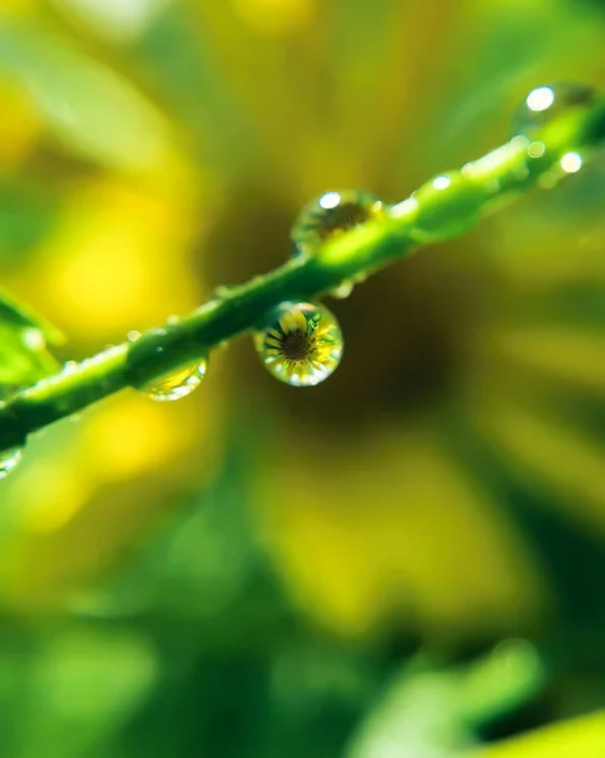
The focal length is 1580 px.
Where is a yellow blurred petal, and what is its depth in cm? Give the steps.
Location: (393, 538)
Endpoints: (259, 485), (542, 594)
Apparent size = sqrt((542 - 259)^2 + (594 - 485)^2) = 303 px
Actual size ≈ 1.3 cm
Depth = focal length * actual size / apparent size = 1580 * 1.3 / 303 = 6.8 cm
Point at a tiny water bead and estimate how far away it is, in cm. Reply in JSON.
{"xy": [335, 224], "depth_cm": 4.3}
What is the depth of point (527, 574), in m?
0.067
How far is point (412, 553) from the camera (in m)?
0.068
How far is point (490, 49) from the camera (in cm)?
6.6
